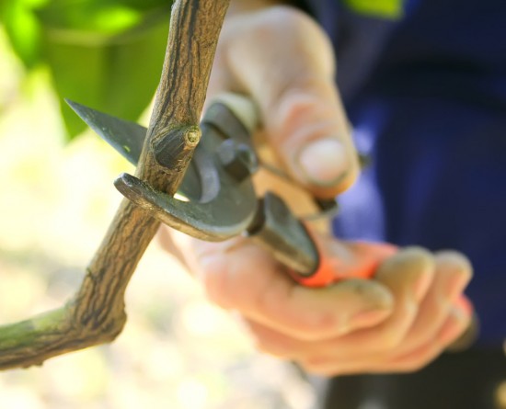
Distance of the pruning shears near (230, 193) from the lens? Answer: About 40.3 centimetres.
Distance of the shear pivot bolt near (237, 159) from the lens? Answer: About 42.6 centimetres.
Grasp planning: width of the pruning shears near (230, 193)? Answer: About 5.1 centimetres.
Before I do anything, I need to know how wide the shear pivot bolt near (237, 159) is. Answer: About 1.7 centimetres.
